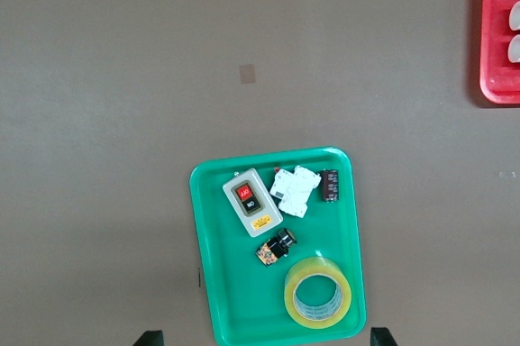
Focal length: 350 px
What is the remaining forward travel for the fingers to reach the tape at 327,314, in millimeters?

About 412 millimeters

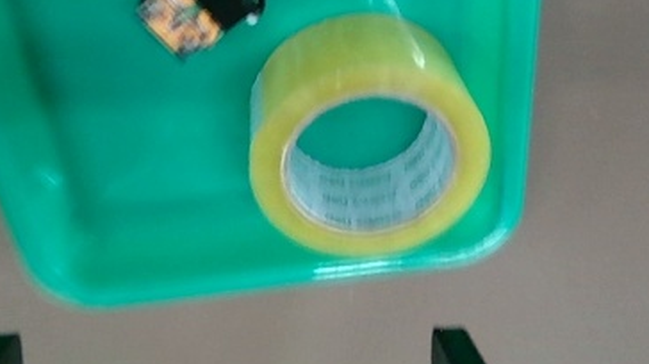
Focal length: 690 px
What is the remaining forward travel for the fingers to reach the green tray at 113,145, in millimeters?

About 204 millimeters

